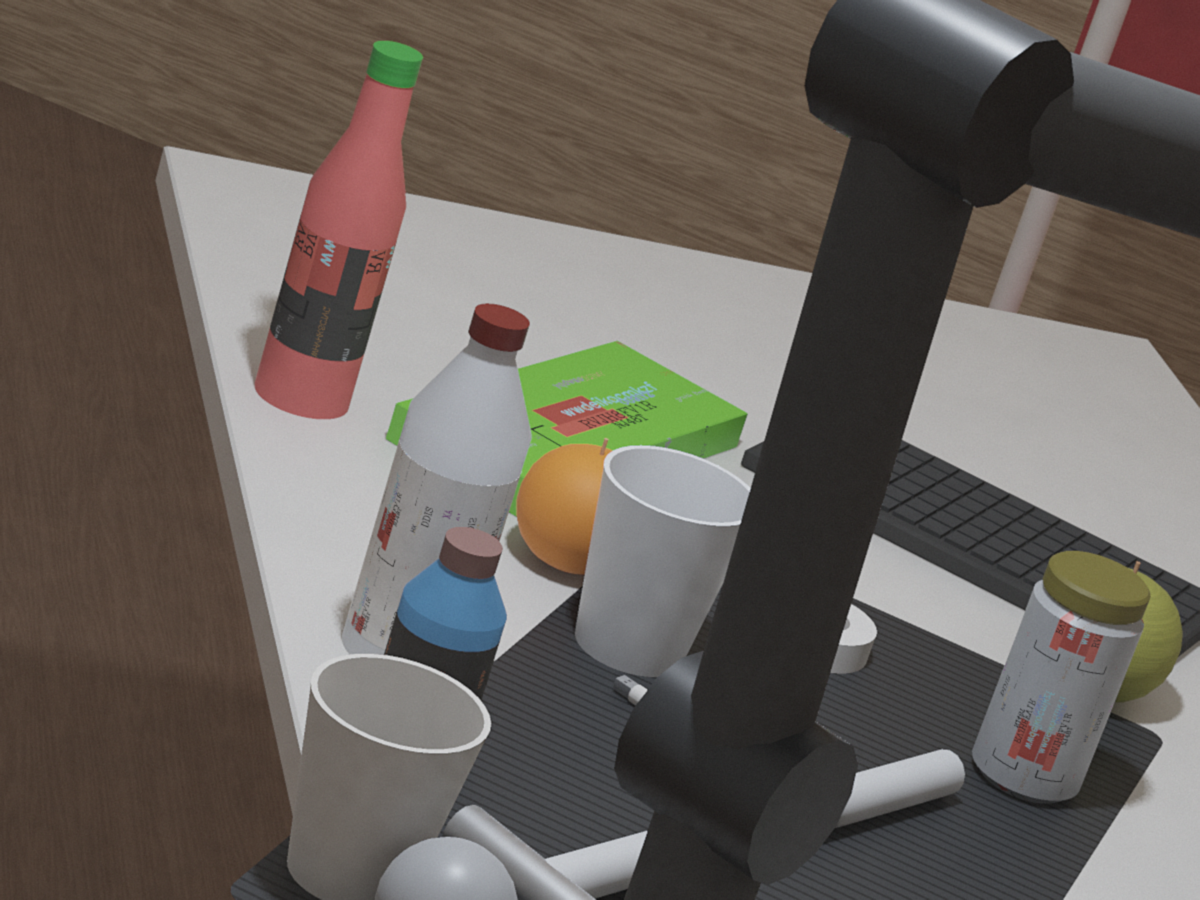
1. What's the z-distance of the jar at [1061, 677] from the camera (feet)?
6.5 ft
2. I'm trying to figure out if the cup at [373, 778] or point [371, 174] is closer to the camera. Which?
the cup at [373, 778]
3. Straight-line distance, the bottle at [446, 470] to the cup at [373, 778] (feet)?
0.8 ft
